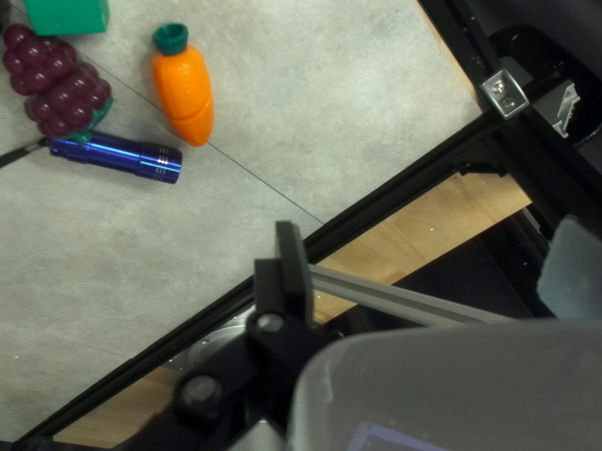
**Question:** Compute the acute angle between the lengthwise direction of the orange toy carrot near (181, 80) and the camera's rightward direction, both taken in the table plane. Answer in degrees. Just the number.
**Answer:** 88

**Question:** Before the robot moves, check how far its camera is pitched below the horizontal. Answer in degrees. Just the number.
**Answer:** 42

